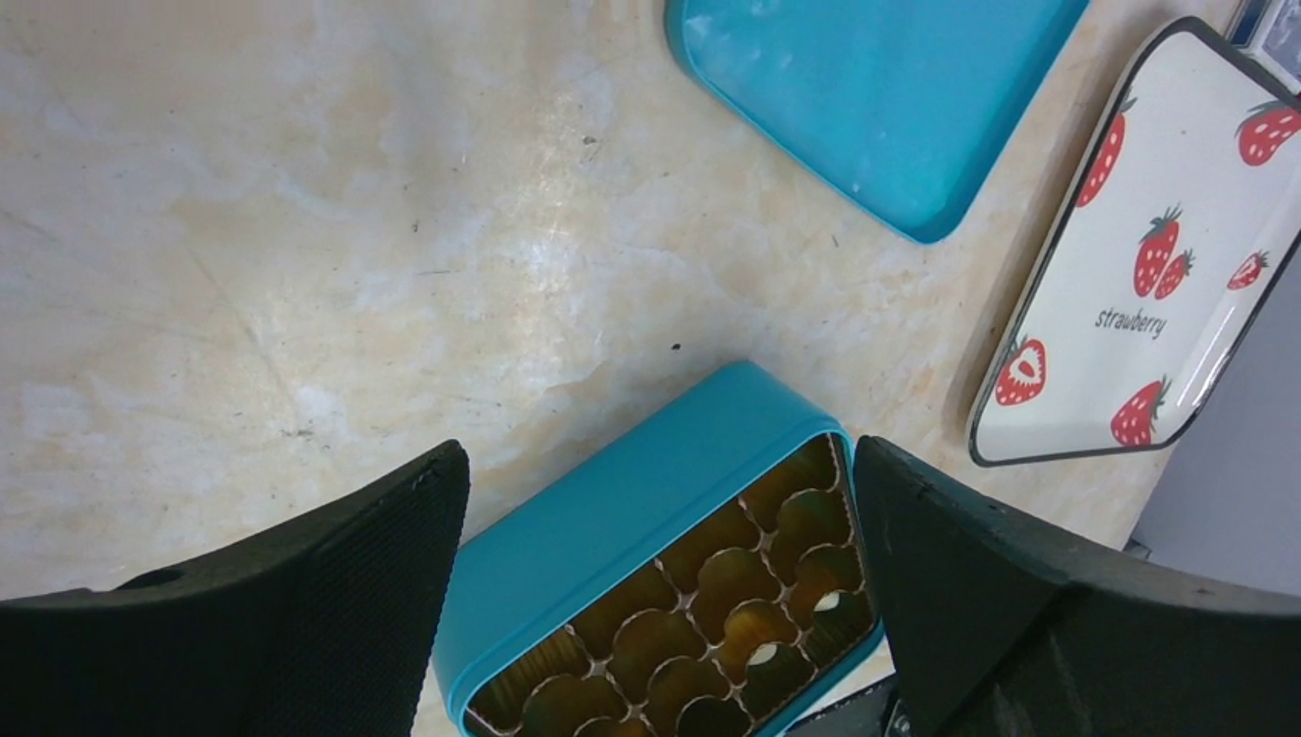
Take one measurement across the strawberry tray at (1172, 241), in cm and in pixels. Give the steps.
True size ≈ 27.5 cm
Opposite edges: (1075, 454), (1252, 61)
Size in pixels = sqrt((1252 - 1075)^2 + (454 - 61)^2) = 431 px
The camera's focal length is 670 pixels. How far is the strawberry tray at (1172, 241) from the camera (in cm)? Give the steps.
Depth = focal length * true size / size in pixels = 670 * 27.5 / 431 = 42.7 cm
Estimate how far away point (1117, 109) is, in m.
0.34
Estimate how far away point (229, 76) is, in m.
0.17
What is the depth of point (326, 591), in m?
0.09
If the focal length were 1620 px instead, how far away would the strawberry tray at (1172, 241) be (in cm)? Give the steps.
Depth = focal length * true size / size in pixels = 1620 * 27.5 / 431 = 103.4 cm
